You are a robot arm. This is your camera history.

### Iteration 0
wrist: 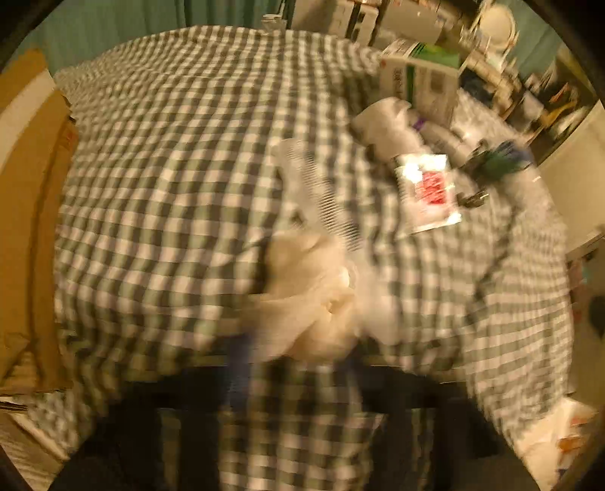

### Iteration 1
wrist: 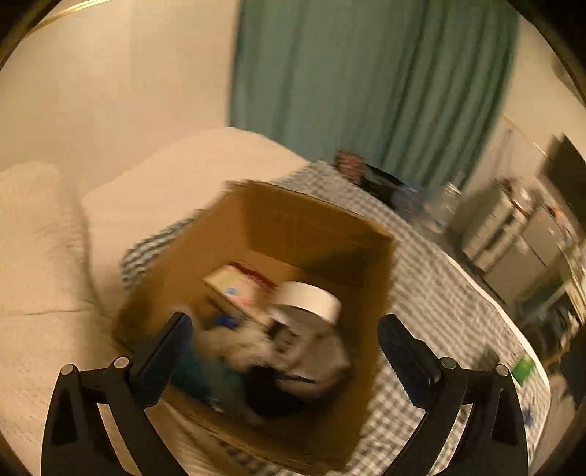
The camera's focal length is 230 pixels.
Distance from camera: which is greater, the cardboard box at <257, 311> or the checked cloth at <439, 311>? I think the checked cloth.
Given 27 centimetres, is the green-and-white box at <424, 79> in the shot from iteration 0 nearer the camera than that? yes
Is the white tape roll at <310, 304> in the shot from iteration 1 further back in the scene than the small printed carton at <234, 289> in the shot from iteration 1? no
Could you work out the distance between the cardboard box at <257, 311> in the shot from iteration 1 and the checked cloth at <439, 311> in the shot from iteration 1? About 34.0 centimetres, straight-line.
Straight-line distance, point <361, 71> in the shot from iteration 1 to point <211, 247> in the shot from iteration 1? About 151.5 centimetres, straight-line.
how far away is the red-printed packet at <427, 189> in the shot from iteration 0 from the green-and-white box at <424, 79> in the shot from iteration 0 I get 10.3 centimetres.
